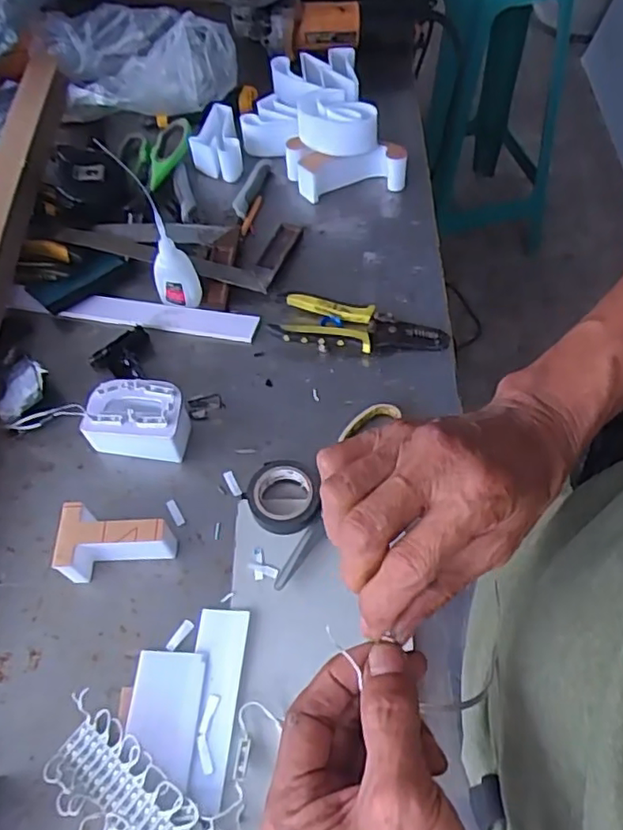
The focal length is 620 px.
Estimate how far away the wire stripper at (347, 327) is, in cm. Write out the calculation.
Opposite edges: (273, 323), (439, 351)
Actual size ≈ 16.6 cm
Apparent size = √((439 - 273)² + (351 - 323)²) = 168 px
Distance = focal length · actual size / apparent size = 620 · 16.6 / 168 = 61.3 cm
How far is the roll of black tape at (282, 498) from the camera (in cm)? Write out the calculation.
Opposite edges: (245, 497), (319, 497)
Actual size ≈ 6.2 cm
Apparent size = 319 - 245 = 74 px
Distance = focal length · actual size / apparent size = 620 · 6.2 / 74 = 51.9 cm
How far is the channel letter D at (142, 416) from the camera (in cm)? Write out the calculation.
Opposite edges: (79, 426), (191, 426)
Actual size ≈ 9.9 cm
Apparent size = 191 - 79 = 112 px
Distance = focal length · actual size / apparent size = 620 · 9.9 / 112 = 54.8 cm
